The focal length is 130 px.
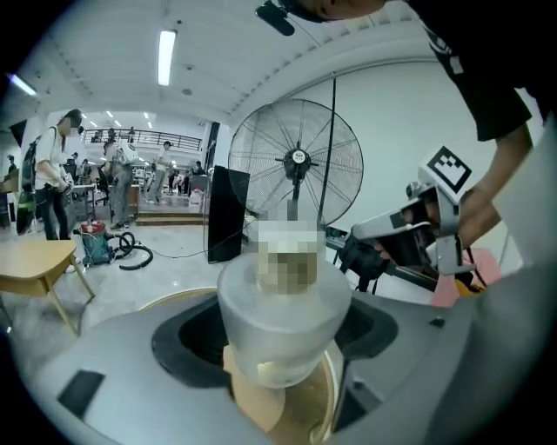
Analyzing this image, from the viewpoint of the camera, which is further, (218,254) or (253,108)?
(253,108)

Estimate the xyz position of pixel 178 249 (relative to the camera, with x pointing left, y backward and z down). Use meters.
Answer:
(1.405, -1.585, 0.387)

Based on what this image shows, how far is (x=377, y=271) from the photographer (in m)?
0.824

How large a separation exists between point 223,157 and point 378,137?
376.0cm

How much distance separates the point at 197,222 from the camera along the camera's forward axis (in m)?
2.789

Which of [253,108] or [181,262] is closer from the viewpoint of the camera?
[181,262]

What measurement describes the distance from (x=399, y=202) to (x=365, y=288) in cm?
76.7

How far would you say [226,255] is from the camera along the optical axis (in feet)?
5.097

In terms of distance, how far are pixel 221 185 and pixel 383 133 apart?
1.692 metres

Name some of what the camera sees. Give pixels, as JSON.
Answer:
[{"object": "small container", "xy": [283, 317]}]

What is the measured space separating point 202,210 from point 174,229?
3.527 feet

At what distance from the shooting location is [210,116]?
2773 millimetres

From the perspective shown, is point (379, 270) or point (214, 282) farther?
point (214, 282)

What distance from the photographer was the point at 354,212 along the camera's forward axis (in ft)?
3.916

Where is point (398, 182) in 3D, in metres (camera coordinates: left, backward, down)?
(-1.028, -0.865, -0.334)

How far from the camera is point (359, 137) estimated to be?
1079 millimetres

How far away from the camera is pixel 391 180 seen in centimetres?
91.0

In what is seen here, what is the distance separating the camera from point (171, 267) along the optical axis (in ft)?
3.888
